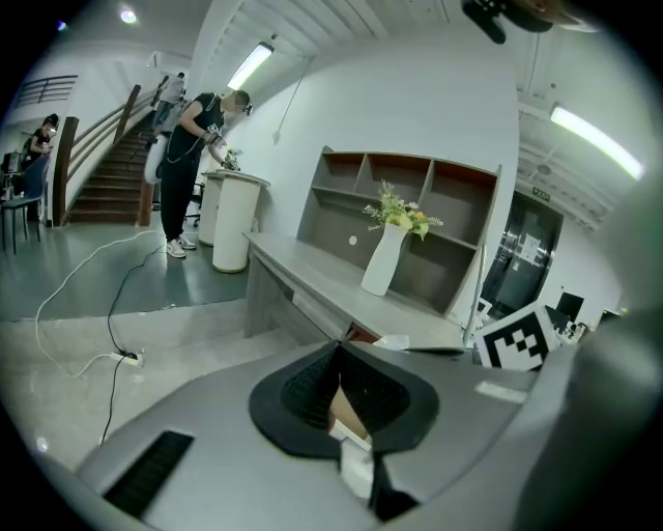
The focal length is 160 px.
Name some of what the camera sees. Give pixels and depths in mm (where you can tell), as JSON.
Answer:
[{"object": "paper", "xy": [398, 341]}, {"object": "person", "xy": [192, 166]}, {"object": "drawer", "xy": [358, 334], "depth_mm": 404}]

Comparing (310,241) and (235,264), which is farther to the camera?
(235,264)

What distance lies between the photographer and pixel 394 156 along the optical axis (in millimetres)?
577

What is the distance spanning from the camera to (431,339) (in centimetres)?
33.4

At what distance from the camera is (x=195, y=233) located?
1616 mm

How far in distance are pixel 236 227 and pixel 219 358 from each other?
35.26 inches

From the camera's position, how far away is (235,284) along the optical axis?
3.326 ft

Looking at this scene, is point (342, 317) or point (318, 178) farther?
point (318, 178)

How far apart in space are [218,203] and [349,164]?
4.509 feet

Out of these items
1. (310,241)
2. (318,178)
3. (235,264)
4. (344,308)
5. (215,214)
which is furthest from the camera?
(215,214)

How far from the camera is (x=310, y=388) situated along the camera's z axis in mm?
75

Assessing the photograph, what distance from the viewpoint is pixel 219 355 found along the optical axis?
29.52 inches

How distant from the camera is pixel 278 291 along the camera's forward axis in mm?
972

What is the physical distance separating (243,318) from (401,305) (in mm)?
996

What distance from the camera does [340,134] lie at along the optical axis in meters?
0.87

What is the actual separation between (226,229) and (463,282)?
140.1 cm

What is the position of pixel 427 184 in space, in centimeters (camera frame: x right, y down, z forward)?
(35.6, -30.7, 50.6)

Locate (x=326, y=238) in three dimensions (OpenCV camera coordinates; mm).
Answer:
(-43, -164, 953)
